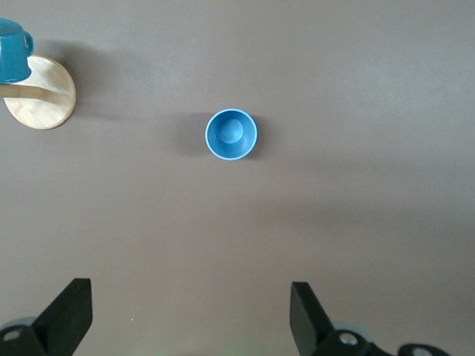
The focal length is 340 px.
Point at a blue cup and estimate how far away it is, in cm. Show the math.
Pixel: (2, 46)
Endpoints: (2, 18), (2, 83)
Size in pixels = 83 − 18 = 65 px
True size ≈ 9.0 cm
Distance from the camera = focal length × true size ÷ size in pixels = 340 × 9.0 ÷ 65 = 47.1 cm
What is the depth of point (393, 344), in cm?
67.6
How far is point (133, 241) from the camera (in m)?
0.655
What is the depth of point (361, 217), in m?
0.633
